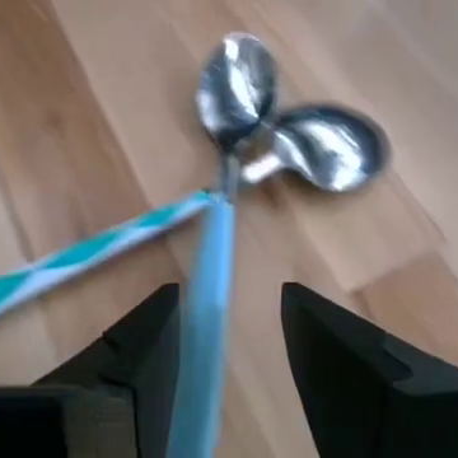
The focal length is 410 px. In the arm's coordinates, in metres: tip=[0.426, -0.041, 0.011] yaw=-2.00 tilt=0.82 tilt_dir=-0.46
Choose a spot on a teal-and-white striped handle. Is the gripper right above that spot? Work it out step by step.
Teal-and-white striped handle: at (38, 272)
Going straight down, the gripper lands at: (230, 316)
Error right in the image: about -0.057 m
Error up in the image: about 0.010 m
Image right, in the arm's axes = (cos(yaw), sin(yaw)) = (cos(-2.00), sin(-2.00)) = (-0.416, -0.909)
Image up, in the arm's axes = (-sin(yaw), cos(yaw)) = (0.909, -0.416)
Move = error right * image right + error up * image up = -0.057 * (-0.416, -0.909) + 0.010 * (0.909, -0.416) = (0.033, 0.048) m
New position = tip + move = (0.426, -0.041) + (0.033, 0.048) = (0.459, 0.007) m
Length of the move = sqrt(0.033^2 + 0.048^2) = 0.058 m
Lined up (within 0.02 m)? 0.058 >= 0.02, so no
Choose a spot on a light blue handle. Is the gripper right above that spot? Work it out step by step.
Light blue handle: at (209, 293)
Going straight down, the gripper lands at: (230, 316)
Error right in the image: about -0.007 m
Error up in the image: about 0.006 m
Image right, in the arm's axes = (cos(yaw), sin(yaw)) = (cos(-2.00), sin(-2.00)) = (-0.416, -0.909)
Image up, in the arm's axes = (-sin(yaw), cos(yaw)) = (0.909, -0.416)
Move = error right * image right + error up * image up = -0.007 * (-0.416, -0.909) + 0.006 * (0.909, -0.416) = (0.008, 0.004) m
New position = tip + move = (0.426, -0.041) + (0.008, 0.004) = (0.434, -0.037) m
Length of the move = sqrt(0.008^2 + 0.004^2) = 0.009 m
Lined up (within 0.02 m)? 0.009 < 0.02, so yes
